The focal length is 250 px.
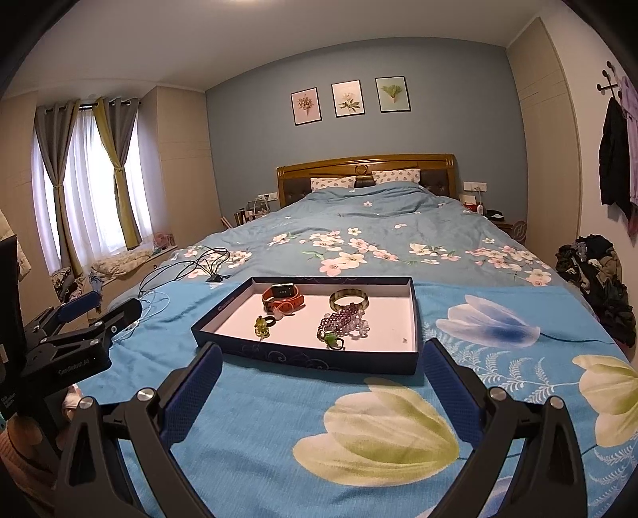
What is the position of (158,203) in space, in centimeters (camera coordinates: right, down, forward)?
(-180.6, -80.6, 220.4)

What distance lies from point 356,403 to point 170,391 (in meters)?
0.188

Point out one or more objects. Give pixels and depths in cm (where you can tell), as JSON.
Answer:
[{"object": "beads", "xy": [345, 321], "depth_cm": 33.1}, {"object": "watch", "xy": [282, 296]}, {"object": "bed", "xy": [359, 418], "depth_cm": 19.5}, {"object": "tray", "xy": [303, 357], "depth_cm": 26.2}, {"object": "bangle", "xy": [349, 296]}]

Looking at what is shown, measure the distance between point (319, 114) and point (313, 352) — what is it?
8.377ft

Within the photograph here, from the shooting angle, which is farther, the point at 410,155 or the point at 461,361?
the point at 410,155

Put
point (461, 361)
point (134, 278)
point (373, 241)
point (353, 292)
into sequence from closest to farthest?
point (461, 361) < point (353, 292) < point (373, 241) < point (134, 278)

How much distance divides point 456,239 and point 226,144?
110.81 inches

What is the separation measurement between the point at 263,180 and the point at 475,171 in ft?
7.511

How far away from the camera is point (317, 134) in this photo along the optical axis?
2.222 metres

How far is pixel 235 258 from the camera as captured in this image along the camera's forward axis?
3.516 feet

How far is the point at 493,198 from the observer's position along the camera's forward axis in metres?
1.912

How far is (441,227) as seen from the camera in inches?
42.87

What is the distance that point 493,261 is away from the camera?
658 mm

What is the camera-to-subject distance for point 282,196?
2.537 m

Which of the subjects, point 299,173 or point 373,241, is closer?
point 373,241

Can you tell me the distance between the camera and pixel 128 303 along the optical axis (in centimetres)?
15.3

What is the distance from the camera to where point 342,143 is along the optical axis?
2.193 m

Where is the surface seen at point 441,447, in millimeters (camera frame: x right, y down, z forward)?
(100, 141, 147)
